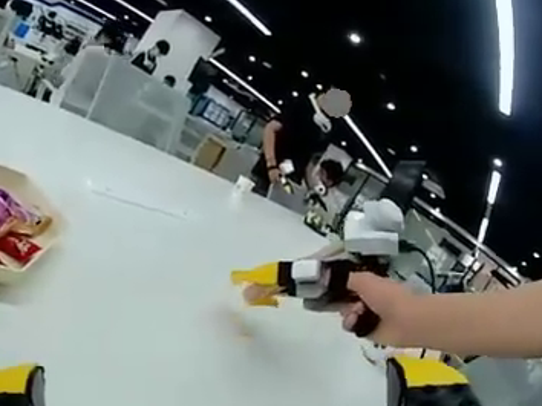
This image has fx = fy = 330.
nearest to cam (the spot at pixel (427, 39)|the spot at pixel (8, 71)): The spot at pixel (8, 71)
which nearer the spot at pixel (466, 69) vs the spot at pixel (16, 325): The spot at pixel (16, 325)
the spot at pixel (109, 14) camera distance: 4.77 m
nearer to lens (the spot at pixel (300, 296) / the spot at pixel (336, 314)): The spot at pixel (300, 296)
real distance the spot at pixel (427, 39) to the spot at pixel (466, 69): 0.55 m
